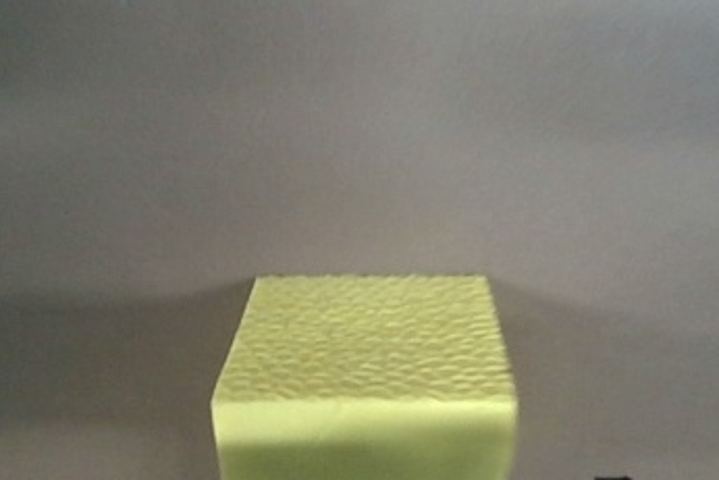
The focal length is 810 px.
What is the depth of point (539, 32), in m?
0.193
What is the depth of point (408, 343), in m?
0.173
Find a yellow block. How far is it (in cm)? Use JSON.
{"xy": [362, 397], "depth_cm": 15.0}
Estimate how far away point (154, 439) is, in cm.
22.8
